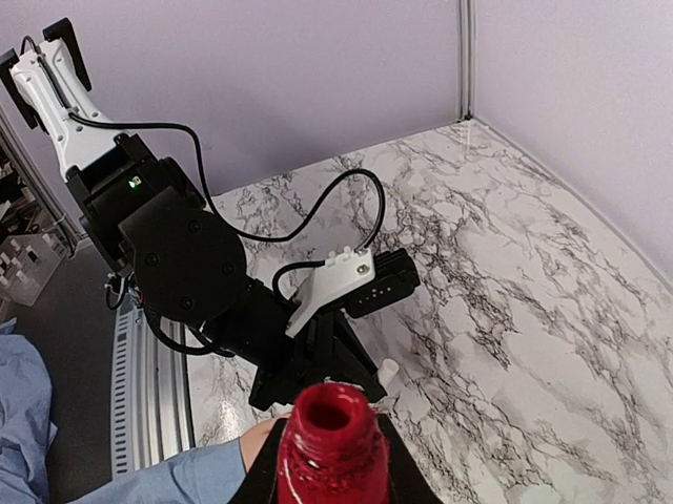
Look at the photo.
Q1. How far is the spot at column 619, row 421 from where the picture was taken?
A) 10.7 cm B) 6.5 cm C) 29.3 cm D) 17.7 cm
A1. C) 29.3 cm

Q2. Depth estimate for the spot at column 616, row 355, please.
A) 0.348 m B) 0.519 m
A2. A) 0.348 m

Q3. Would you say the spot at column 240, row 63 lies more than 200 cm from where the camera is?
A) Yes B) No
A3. B) No

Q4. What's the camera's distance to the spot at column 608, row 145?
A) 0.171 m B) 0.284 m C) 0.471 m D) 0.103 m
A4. C) 0.471 m

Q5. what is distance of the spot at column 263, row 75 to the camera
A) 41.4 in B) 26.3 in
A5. B) 26.3 in

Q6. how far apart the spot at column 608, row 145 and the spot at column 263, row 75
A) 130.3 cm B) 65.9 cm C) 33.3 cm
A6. B) 65.9 cm

